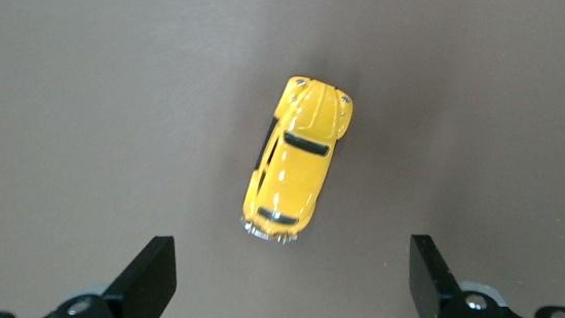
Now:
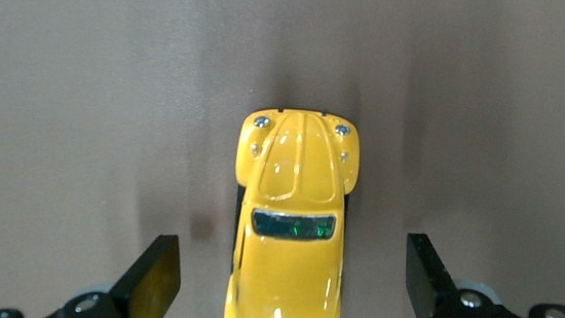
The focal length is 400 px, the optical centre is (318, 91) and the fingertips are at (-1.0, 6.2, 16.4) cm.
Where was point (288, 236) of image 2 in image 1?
[302, 148]
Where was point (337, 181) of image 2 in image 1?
[335, 128]
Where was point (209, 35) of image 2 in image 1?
[277, 14]
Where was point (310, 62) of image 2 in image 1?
[336, 54]
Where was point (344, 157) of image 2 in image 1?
[342, 116]
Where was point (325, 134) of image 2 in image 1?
[335, 99]
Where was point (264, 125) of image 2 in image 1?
[301, 85]
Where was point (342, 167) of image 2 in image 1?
[340, 121]
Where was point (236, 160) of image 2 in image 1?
[279, 101]
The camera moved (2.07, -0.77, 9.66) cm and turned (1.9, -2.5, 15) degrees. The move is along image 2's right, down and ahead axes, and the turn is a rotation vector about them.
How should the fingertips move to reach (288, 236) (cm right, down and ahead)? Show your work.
In image 1: (302, 148)
Lens distortion: small
With the camera's turn undone = (302, 148) rotated by (-1.9, 2.5, -15) degrees = (336, 161)
Parallax in y = 161 - 236 = -75 px
Pixels from centre = 161 - 91 = 70 px
Depth = (focal length * move down - pixels from centre * move ahead) / parallax = (400 * (-0.77) - 70 * 9.66) / (-75) = (-308 - 676.2) / (-75) = -984.2 / (-75) = 13.1 cm
Right of the camera = (x - centre x) * depth / focal length = (288 - 318) * 13.1 / 400 = -1.0 cm
Down from the camera = (y - centre y) * depth / focal length = (236 - 91) * 13.1 / 400 = 4.7 cm
From the fingertips = (right, down, depth) - fingertips = (-1.0, 4.7, 13.1) - (-1.0, 6.2, 16.4) = (0.0, -1.5, -3.3) cm
Would the fingertips close on that exact spot? maybe
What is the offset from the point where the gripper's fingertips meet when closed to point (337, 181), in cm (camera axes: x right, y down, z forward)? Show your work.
In image 1: (335, 128)
Lens distortion: small
With the camera's turn undone = (335, 128) rotated by (-1.9, 2.5, -15) degrees = (363, 133)
Parallax in y = 133 - 181 = -48 px
Pixels from centre = 133 - 91 = 42 px
Depth = (focal length * move down - pixels from centre * move ahead) / parallax = (400 * (-0.77) - 42 * 9.66) / (-48) = (-308 - 405.72) / (-48) = -713.72 / (-48) = 14.9 cm
Right of the camera = (x - centre x) * depth / focal length = (337 - 318) * 14.9 / 400 = 0.7 cm
Down from the camera = (y - centre y) * depth / focal length = (181 - 91) * 14.9 / 400 = 3.4 cm
From the fingertips = (right, down, depth) - fingertips = (0.7, 3.4, 14.9) - (-1.0, 6.2, 16.4) = (1.7, -2.8, -1.5) cm
Would the fingertips close on that exact spot? no
